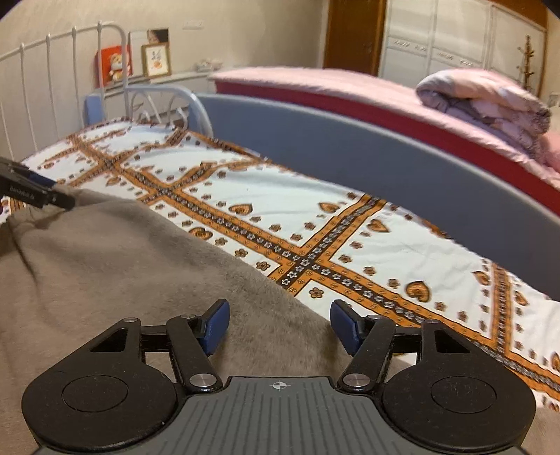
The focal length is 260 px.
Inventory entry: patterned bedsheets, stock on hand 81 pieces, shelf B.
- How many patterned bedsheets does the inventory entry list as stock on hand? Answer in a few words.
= 81 pieces
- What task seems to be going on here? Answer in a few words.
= handling or folding a brown cloth item
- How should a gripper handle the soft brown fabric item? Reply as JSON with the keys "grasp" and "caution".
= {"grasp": "pinch an edge or corner of the fabric", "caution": "lift slowly and avoid catching the bedsheet underneath"}
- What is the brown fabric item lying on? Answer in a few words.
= a patterned bedsheet
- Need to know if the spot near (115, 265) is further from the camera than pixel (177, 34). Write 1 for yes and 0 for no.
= 0
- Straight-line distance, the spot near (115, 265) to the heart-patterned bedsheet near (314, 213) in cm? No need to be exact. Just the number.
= 20
